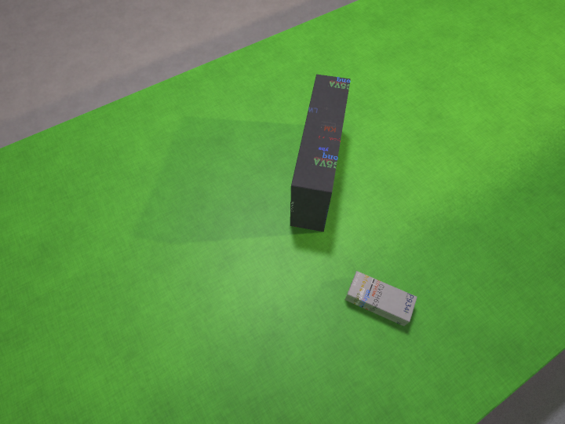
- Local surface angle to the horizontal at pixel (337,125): 0°
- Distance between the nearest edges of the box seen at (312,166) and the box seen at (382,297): 82 mm
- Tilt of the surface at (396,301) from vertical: 90°
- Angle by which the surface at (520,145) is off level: 0°
